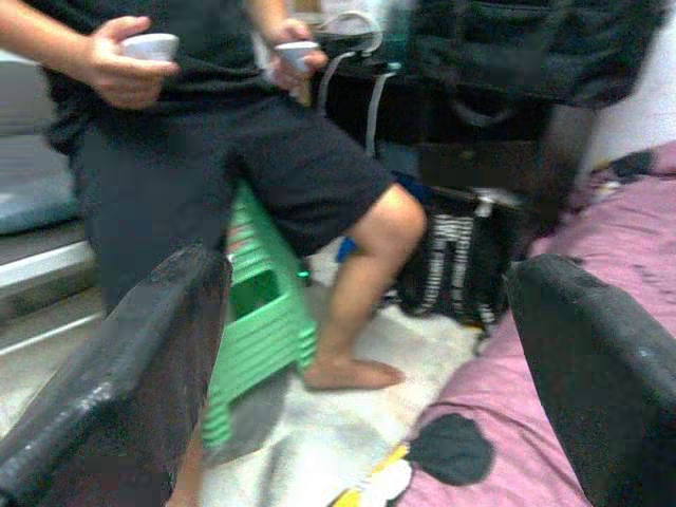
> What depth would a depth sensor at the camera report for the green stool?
about 87.1 cm
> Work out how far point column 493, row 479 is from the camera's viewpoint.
about 42.0 cm
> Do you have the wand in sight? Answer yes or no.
no
